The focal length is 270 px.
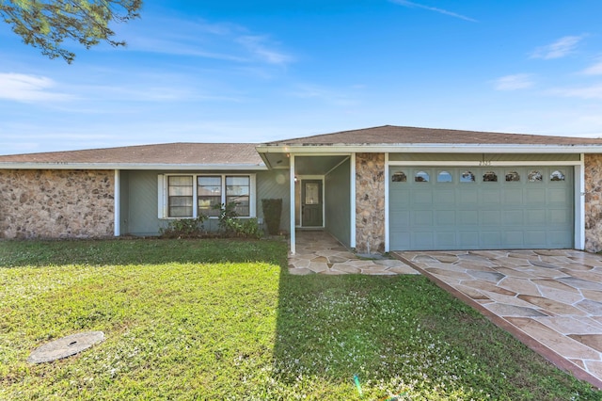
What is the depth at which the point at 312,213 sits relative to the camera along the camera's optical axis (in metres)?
12.1

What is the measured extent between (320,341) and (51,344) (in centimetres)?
273

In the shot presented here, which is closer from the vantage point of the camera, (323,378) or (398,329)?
(323,378)

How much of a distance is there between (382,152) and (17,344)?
22.1 ft

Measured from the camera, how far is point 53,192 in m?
8.81

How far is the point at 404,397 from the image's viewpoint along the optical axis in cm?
195

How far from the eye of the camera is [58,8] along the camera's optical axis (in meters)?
3.58

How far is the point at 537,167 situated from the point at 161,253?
9699 mm

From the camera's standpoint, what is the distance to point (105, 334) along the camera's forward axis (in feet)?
9.53

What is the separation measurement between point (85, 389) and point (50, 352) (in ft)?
2.97

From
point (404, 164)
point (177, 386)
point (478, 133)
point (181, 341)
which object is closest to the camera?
point (177, 386)

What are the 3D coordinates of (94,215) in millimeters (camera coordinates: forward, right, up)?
(8875, -6775, -478)

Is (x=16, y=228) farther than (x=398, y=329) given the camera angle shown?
Yes

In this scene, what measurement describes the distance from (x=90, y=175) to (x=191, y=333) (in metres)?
8.60

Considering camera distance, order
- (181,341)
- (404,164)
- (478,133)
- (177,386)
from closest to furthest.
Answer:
(177,386) < (181,341) < (404,164) < (478,133)

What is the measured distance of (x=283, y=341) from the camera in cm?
270

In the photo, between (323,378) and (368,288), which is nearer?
(323,378)

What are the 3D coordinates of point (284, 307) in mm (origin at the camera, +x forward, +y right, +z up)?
(3504, -213, -1383)

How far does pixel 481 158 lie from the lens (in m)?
6.77

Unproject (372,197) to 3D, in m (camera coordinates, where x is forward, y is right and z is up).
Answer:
(6.64, 1.77, 0.08)

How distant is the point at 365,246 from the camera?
6.68 metres

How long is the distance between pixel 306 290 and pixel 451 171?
5.05m

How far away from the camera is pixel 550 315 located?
3211 millimetres
